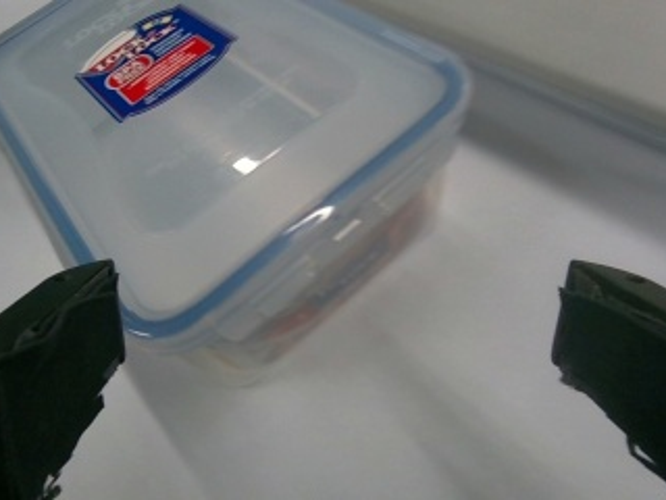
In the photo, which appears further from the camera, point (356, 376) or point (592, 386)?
point (356, 376)

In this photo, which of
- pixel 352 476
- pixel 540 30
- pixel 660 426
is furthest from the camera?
pixel 540 30

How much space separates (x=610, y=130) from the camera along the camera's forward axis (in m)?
0.19

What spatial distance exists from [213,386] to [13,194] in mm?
174

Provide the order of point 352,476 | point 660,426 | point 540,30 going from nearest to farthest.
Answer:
point 660,426, point 352,476, point 540,30

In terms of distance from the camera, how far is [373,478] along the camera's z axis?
146 millimetres

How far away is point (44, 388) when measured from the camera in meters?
0.06

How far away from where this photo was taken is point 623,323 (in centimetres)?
7.5

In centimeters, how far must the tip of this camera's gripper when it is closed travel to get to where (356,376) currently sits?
6.3

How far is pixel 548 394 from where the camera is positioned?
0.493ft

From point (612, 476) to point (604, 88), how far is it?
5.70 inches

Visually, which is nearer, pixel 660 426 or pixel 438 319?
pixel 660 426

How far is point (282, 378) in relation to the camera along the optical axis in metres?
0.17

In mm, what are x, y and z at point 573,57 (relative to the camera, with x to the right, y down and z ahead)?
(103, -83, 203)

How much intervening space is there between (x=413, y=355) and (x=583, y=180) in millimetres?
98

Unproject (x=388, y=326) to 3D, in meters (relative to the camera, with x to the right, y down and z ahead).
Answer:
(0.020, 0.028, 0.170)

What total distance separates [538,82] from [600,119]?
0.03 metres

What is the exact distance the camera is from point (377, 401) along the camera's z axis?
0.518 ft

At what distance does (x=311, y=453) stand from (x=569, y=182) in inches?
5.64

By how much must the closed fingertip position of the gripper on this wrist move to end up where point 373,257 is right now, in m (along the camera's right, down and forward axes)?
(0.016, -0.006, 0.072)

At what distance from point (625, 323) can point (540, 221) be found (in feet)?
0.37

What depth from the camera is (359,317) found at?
174mm

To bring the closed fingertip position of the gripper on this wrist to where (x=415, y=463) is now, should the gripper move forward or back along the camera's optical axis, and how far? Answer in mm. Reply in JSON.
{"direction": "forward", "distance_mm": 34}

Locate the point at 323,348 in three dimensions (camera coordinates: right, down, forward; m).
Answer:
(-0.004, 0.037, 0.170)

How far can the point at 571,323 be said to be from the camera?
0.279 ft

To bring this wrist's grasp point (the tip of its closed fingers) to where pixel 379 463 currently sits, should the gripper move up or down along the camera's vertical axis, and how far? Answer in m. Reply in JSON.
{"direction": "down", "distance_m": 0.061}
